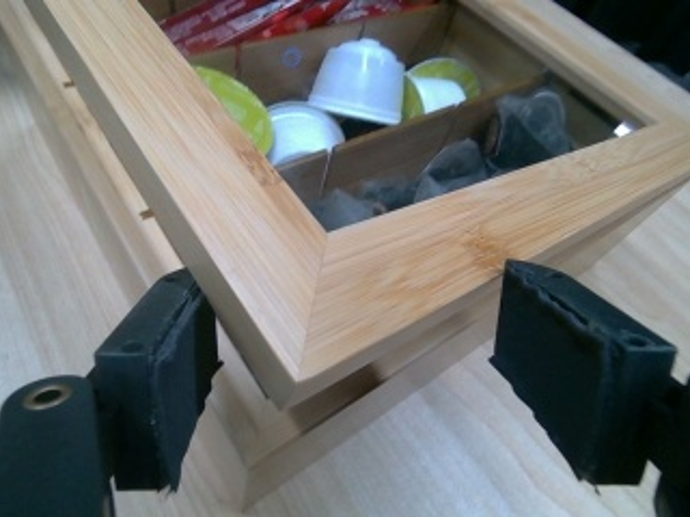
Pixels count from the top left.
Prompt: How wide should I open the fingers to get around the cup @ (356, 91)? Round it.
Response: about 4 centimeters

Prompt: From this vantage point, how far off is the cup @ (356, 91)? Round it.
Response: about 21 centimeters

